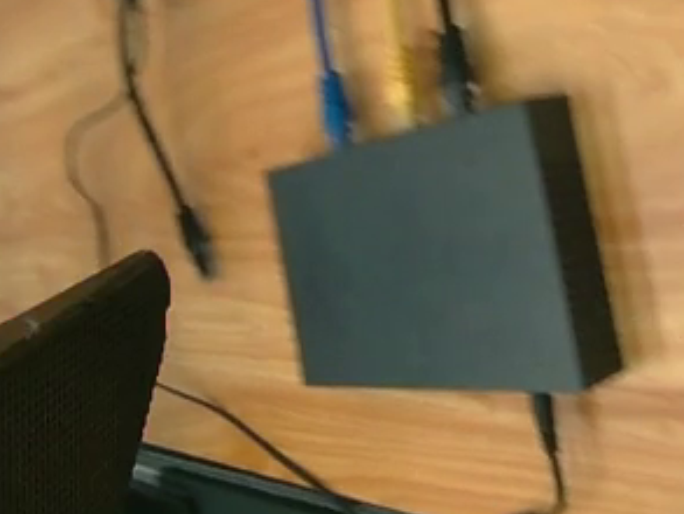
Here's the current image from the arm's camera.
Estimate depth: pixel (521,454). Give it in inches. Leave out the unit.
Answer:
14.1
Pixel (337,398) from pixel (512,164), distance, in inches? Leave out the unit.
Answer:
7.3
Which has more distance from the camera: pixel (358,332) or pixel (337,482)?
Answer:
pixel (337,482)
